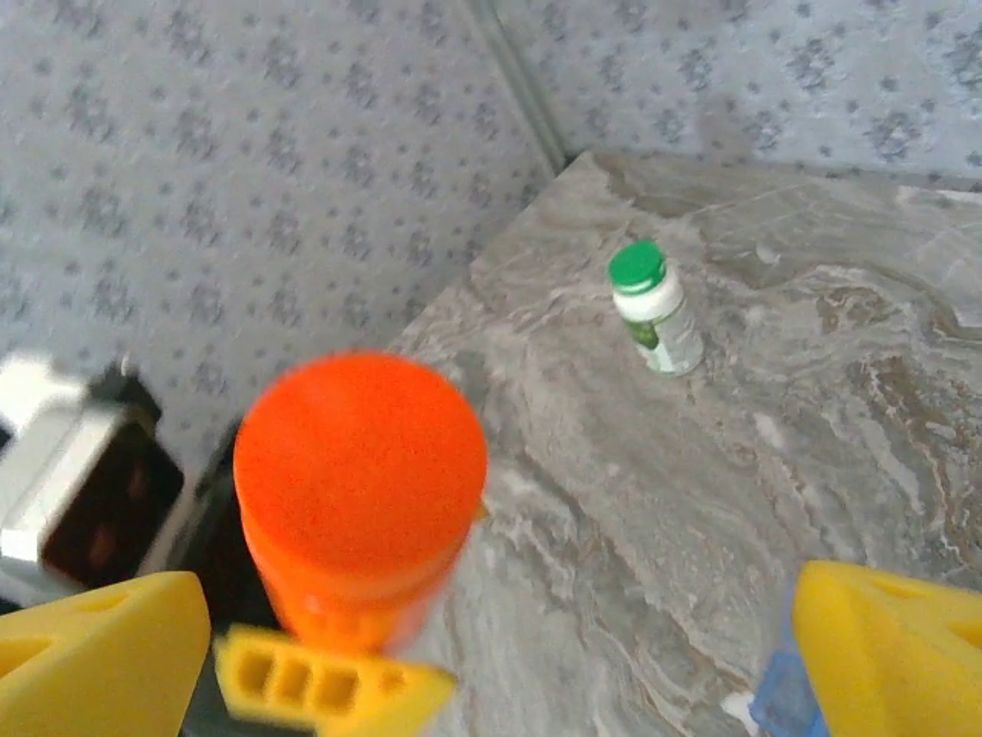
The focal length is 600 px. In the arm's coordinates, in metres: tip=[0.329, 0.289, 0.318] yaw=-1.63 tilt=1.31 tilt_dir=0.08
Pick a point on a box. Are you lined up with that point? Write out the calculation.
Box: pixel (775, 699)
Going straight down, the gripper lands: below the picture
Gap right in the picture ≈ 0.015 m
Gap up in the picture ≈ 0.064 m
Picture right, in the arm's axes = (cos(yaw), sin(yaw)) = (cos(-1.63), sin(-1.63)) = (-0.059, -0.998)
Picture up, in the arm's axes = (-sin(yaw), cos(yaw)) = (0.998, -0.059)
Move = gap right * picture right + gap up * picture up = 0.015 * (-0.059, -0.998) + 0.064 * (0.998, -0.059) = (0.063, -0.019) m
Goal = tip + move = (0.329, 0.289) + (0.063, -0.019) = (0.392, 0.270) m
Distance to move = sqrt(0.063^2 + (-0.019)^2) = 0.066 m
Lined up (within 0.02 m)? 0.066 >= 0.02, so no
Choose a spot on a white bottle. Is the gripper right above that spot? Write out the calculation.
White bottle: pixel (655, 312)
Going straight down, the gripper lands: below the picture
Gap right in the picture ≈ 0.025 m
Gap up in the picture ≈ 0.302 m
Picture right, in the arm's axes = (cos(yaw), sin(yaw)) = (cos(-1.63), sin(-1.63)) = (-0.059, -0.998)
Picture up, in the arm's axes = (-sin(yaw), cos(yaw)) = (0.998, -0.059)
Move = gap right * picture right + gap up * picture up = 0.025 * (-0.059, -0.998) + 0.302 * (0.998, -0.059) = (0.300, -0.043) m
Goal = tip + move = (0.329, 0.289) + (0.300, -0.043) = (0.629, 0.246) m
Distance to move = sqrt(0.300^2 + (-0.043)^2) = 0.303 m
Lined up (within 0.02 m)? 0.303 >= 0.02, so no
